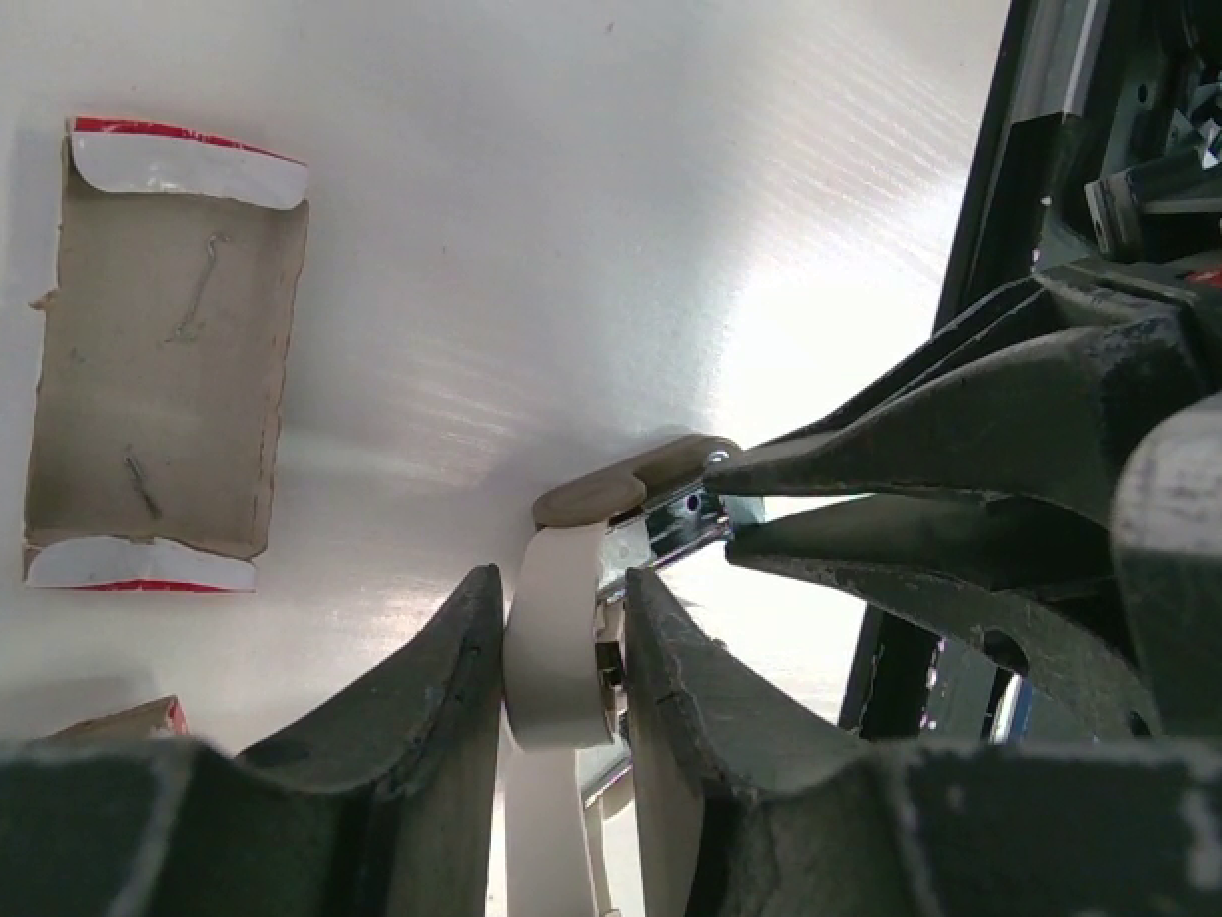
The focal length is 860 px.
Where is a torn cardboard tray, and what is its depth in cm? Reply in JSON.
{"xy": [166, 308], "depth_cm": 15.2}
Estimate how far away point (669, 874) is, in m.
0.07
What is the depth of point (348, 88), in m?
0.16
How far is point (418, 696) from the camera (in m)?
0.09
